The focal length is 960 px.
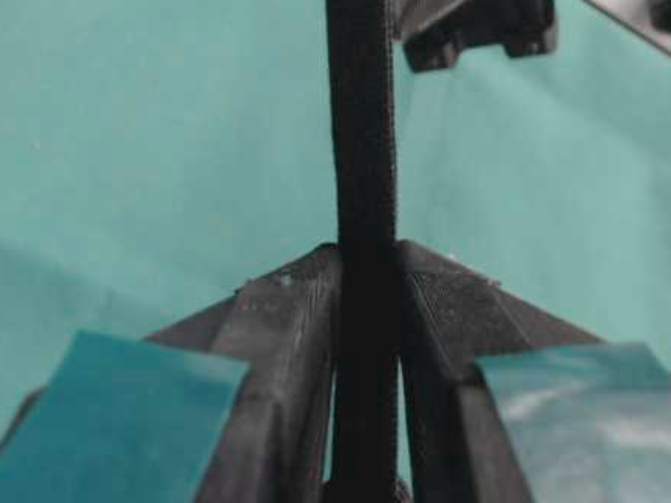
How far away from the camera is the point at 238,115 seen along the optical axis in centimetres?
49.7

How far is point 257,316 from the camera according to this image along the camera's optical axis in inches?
4.25

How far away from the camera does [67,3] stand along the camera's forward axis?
0.477 meters

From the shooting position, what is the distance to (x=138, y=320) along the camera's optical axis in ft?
1.325

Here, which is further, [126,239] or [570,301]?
[570,301]

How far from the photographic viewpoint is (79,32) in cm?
47.3

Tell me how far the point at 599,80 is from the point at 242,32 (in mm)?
294

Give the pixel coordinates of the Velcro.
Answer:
(361, 101)

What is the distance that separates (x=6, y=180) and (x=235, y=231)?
105mm

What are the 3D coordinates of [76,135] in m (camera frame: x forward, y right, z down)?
(0.440, -0.119, -0.053)

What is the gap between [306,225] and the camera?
47.7cm

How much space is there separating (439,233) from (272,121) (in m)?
0.108

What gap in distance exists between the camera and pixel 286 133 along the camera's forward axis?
0.506m

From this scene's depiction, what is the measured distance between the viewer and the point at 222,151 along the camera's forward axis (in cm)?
47.9

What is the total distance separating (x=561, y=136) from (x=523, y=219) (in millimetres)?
94

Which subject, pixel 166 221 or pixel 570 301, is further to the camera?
pixel 570 301

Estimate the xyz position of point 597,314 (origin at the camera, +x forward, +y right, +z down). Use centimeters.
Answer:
(55.6, 15.1, 3.7)

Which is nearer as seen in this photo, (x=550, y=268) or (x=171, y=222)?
(x=171, y=222)
